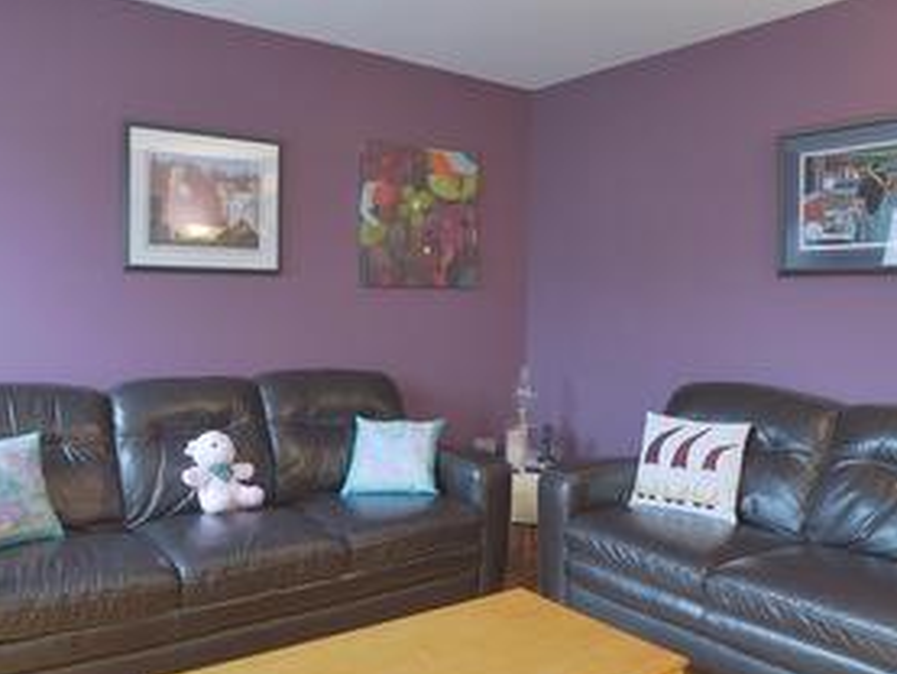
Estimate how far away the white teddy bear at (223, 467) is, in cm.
287.3
